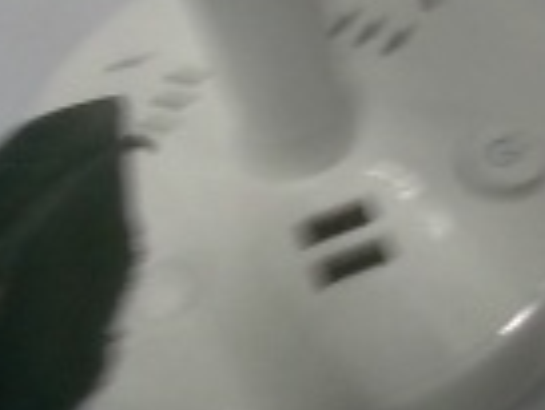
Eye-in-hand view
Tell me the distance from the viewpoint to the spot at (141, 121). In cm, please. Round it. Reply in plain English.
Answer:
From the viewpoint of this photo, the spot at (141, 121) is 17 centimetres away.
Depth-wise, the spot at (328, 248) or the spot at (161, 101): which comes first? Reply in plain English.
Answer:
Measured from the camera, the closer of the spot at (328, 248) and the spot at (161, 101) is the spot at (328, 248).
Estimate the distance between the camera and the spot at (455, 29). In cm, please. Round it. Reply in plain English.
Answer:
From the lens, the spot at (455, 29) is about 17 centimetres away.
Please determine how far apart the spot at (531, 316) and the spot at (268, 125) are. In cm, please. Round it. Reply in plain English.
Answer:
The actual distance between the spot at (531, 316) and the spot at (268, 125) is close to 5 centimetres.
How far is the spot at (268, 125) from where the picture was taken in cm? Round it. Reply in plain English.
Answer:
The spot at (268, 125) lies at roughly 15 centimetres from the camera.
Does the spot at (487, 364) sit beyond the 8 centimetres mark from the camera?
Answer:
Yes
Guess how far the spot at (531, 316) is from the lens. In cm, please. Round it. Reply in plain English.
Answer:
Seen from the camera, the spot at (531, 316) lies at a depth of 14 centimetres.
